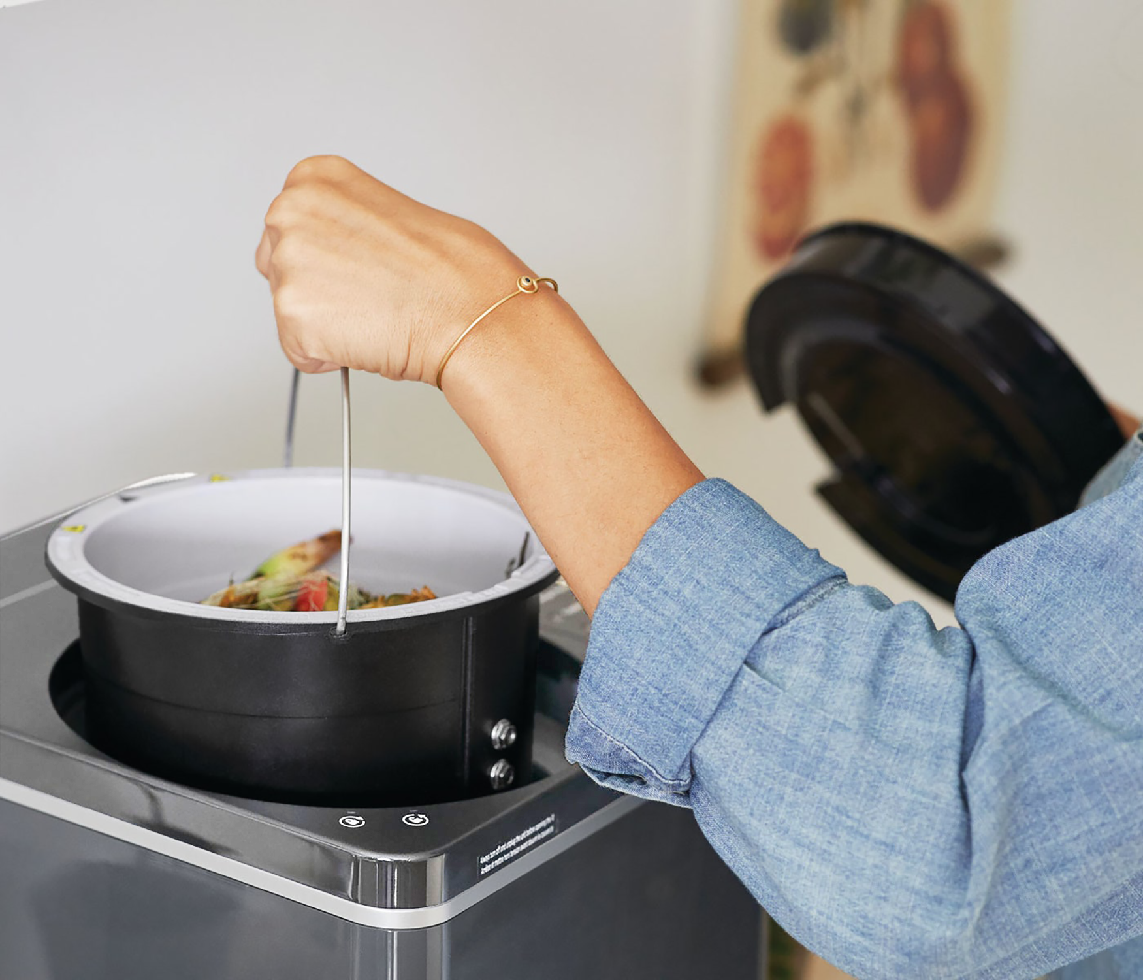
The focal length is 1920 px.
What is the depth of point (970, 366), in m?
1.02
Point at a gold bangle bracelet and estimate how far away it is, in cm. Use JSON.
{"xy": [519, 288], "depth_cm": 67.4}
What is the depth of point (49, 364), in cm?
101.0
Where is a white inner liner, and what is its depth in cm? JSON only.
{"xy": [288, 513], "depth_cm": 87.9}
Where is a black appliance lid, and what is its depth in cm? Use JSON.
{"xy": [925, 398], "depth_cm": 111.5}
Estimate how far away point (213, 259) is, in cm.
108.5
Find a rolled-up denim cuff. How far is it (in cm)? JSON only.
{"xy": [681, 636], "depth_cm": 62.9}
